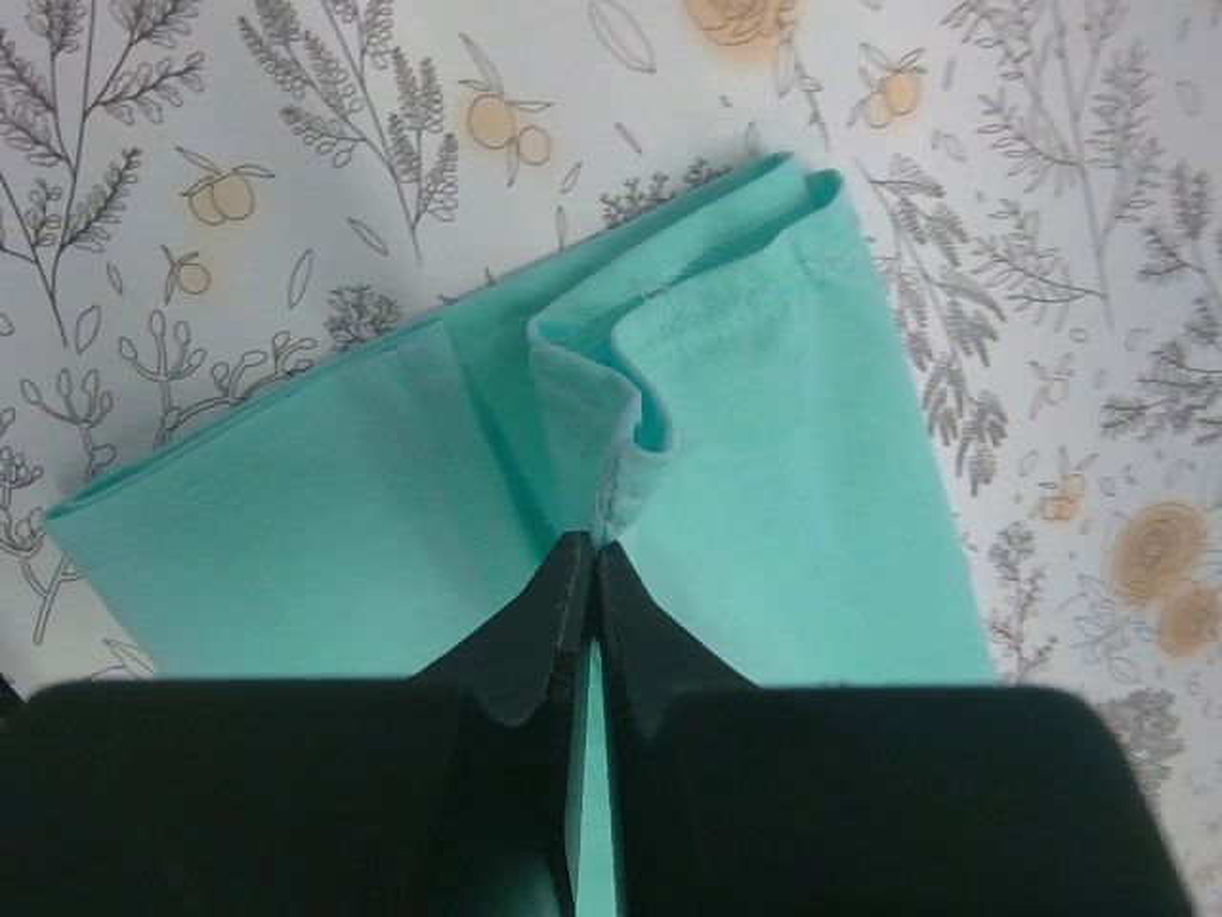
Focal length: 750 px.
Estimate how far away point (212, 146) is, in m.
0.16
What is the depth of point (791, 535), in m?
0.22
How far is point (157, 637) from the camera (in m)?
0.19
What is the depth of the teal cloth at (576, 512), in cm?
20.5
